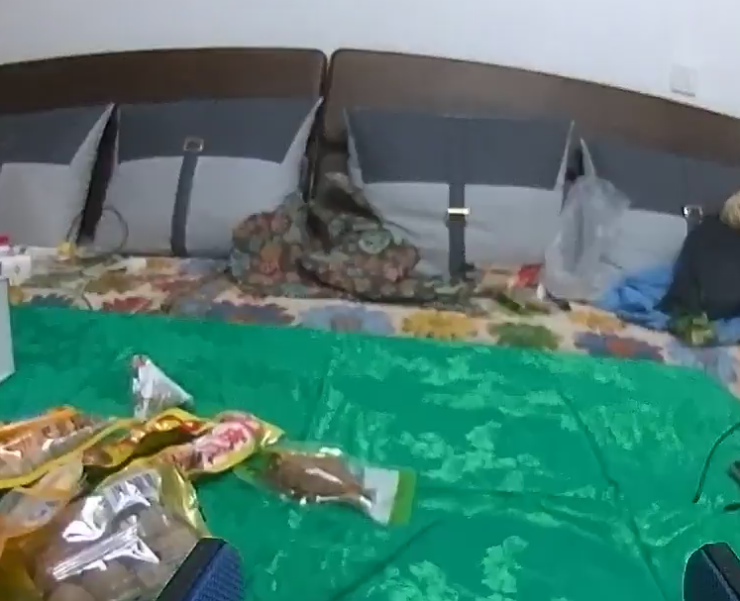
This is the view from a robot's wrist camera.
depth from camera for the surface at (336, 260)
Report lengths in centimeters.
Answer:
122.6 centimeters.
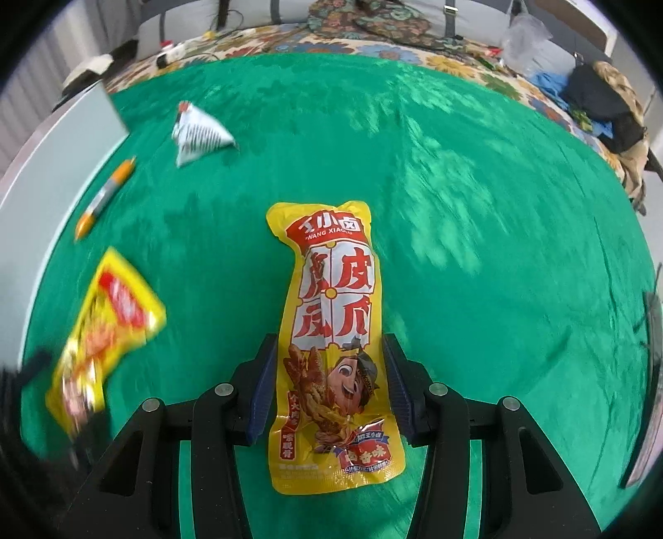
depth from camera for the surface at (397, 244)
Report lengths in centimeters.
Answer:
14.9 centimeters.
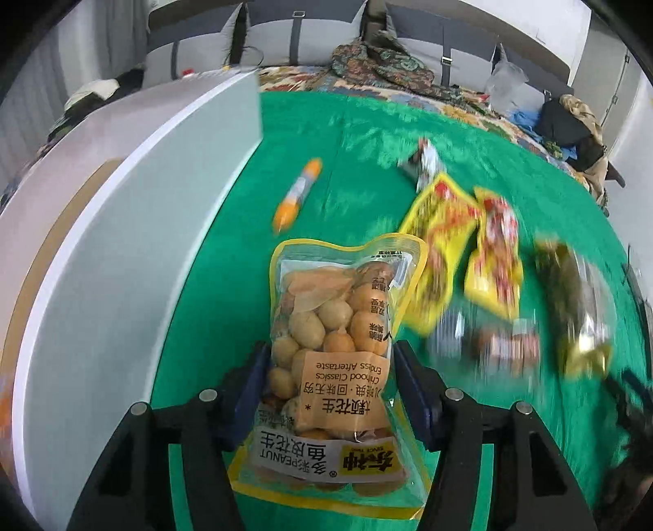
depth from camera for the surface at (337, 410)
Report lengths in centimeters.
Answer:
7.9 centimeters.
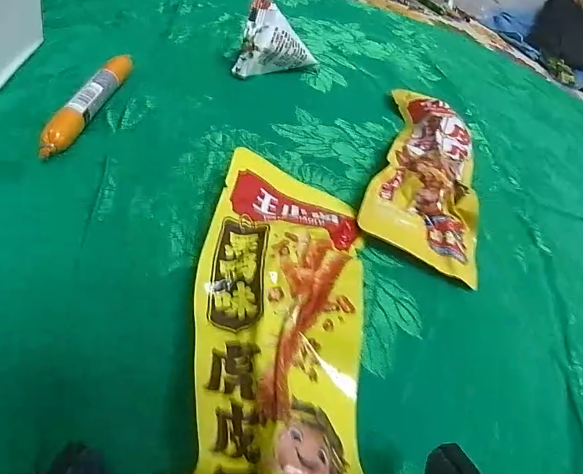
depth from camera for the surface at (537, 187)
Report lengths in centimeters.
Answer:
27.0 centimeters.
